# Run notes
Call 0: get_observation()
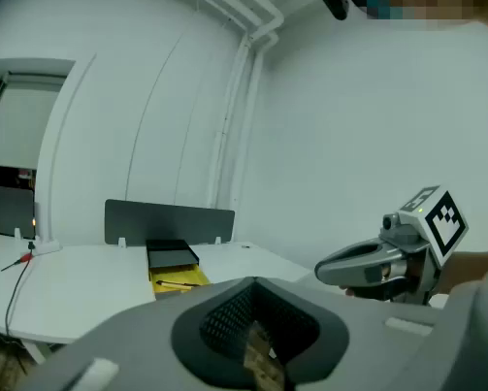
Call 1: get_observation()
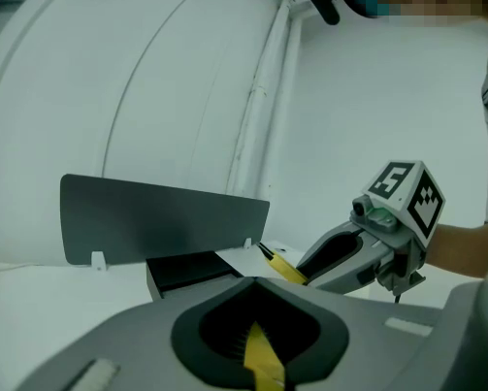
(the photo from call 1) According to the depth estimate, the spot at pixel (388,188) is 12.1 centimetres from the camera.
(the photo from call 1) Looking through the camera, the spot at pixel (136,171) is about 43.2 centimetres away.
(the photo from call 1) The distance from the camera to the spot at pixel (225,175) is 69.9 centimetres.
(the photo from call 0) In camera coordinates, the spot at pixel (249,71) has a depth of 123.9 centimetres.
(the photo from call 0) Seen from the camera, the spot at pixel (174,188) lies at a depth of 91.4 centimetres.
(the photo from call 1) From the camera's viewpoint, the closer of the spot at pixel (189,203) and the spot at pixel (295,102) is the spot at pixel (189,203).
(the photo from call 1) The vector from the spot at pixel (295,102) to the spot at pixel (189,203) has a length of 96.8 centimetres.
